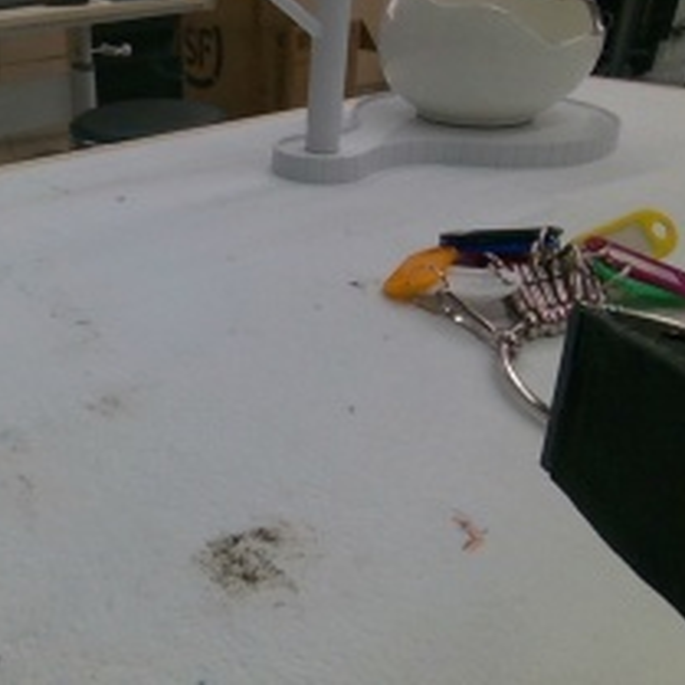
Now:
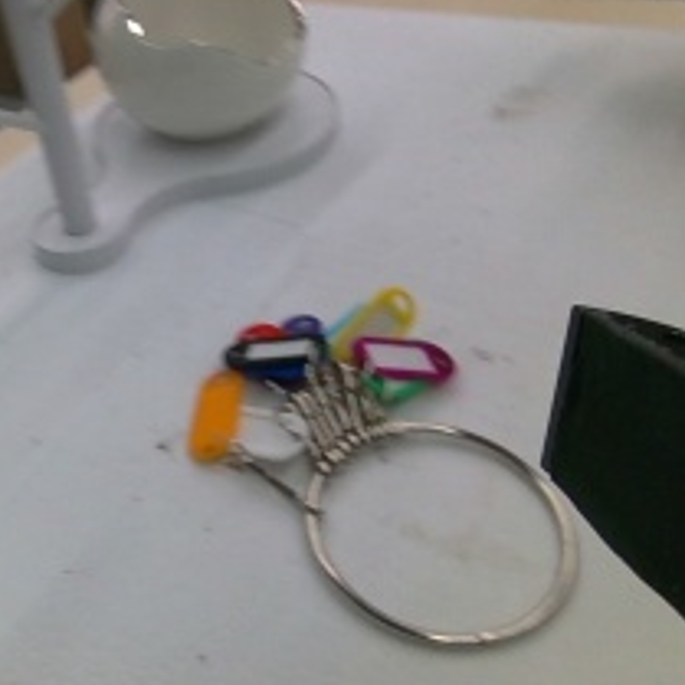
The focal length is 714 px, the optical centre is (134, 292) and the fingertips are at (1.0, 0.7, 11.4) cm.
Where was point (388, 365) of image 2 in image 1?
[630, 263]
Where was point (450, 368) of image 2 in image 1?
out of view
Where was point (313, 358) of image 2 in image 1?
[543, 238]
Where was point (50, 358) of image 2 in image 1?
[263, 221]
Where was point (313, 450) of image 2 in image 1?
[520, 304]
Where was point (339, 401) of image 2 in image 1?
[562, 279]
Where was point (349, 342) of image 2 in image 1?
[589, 237]
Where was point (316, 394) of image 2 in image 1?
[537, 270]
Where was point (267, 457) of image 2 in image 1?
[468, 296]
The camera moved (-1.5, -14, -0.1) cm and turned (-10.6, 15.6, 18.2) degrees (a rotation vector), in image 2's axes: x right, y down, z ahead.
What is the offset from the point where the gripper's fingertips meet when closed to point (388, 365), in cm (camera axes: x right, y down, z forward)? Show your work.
Same point in image 1: (630, 263)
Lens distortion: small
Corrected for the turn = (630, 263) rotated by (10.6, -15.6, -18.2) degrees = (349, 30)
Disparity in y = 30 - 365 = -335 px
Pixels from centre = 30 - 292 = -262 px
Depth = (focal length * move down - pixels from centre * move ahead) / disparity = (714 * (-14) - (-262) * (-0.1)) / (-335) = (-9996 - 26.2) / (-335) = -10022.2 / (-335) = 29.9 cm
Right of the camera = (x - centre x) * depth / focal length = (388 - 134) * 29.9 / 714 = 10.6 cm
Down from the camera = (y - centre y) * depth / focal length = (365 - 292) * 29.9 / 714 = 3.1 cm
Offset = (right, down, depth) - fingertips = (10.6, 3.1, 29.9) - (1.0, 0.7, 11.4) = (9.6, 2.4, 18.5) cm
Between the fingers? no
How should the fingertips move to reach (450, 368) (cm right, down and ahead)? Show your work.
Same point in image 1: out of view, so can't triangulate
Depth ~ 30.3 cm
Right of the camera = (x - centre x) * depth / focal length = (450 - 134) * 30.3 / 714 = 13.4 cm
Down from the camera = (y - centre y) * depth / focal length = (368 - 292) * 30.3 / 714 = 3.2 cm
Offset = (right, down, depth) - fingertips = (13.4, 3.2, 30.3) - (1.0, 0.7, 11.4) = (12.4, 2.5, 18.9) cm
Between the fingers? no
